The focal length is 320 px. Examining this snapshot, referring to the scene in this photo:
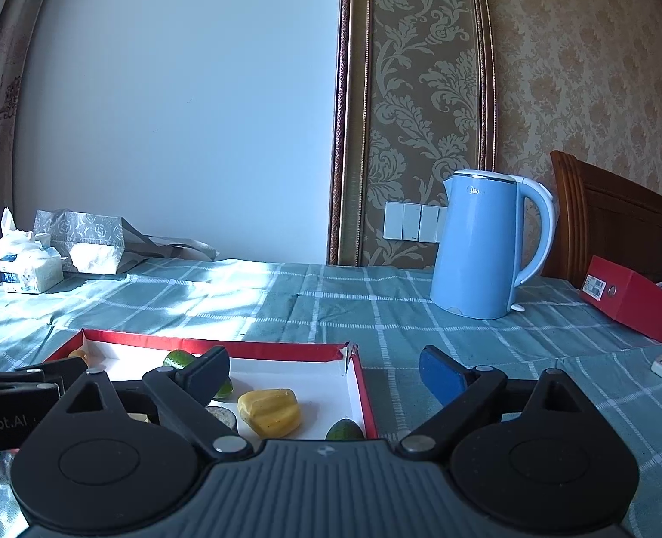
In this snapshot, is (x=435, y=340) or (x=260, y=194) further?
(x=260, y=194)

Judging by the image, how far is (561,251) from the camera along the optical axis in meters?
0.73

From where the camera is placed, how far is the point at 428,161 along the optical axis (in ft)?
2.38

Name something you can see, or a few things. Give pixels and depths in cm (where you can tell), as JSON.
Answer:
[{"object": "yellow block-shaped fruit", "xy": [270, 412], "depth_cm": 23.3}, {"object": "red box", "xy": [625, 294]}]

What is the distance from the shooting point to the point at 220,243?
0.81m

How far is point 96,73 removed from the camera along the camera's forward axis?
2.278ft

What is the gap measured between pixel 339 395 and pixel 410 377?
8.6 cm

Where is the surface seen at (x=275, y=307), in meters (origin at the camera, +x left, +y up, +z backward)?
(0.084, -0.059, -0.486)

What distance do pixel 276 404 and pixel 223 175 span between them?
2.229 ft

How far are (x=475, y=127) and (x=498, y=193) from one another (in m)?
0.37

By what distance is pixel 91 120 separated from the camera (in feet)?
2.43

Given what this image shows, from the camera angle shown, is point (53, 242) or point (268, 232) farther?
point (268, 232)

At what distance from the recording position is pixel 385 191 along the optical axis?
0.74 meters

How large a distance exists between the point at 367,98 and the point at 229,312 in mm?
564

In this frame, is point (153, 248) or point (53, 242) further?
point (153, 248)

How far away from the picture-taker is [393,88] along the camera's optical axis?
2.216 feet

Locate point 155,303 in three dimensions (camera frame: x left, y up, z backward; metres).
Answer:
(0.279, -0.055, -0.457)

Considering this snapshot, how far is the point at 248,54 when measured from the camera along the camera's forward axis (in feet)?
2.26
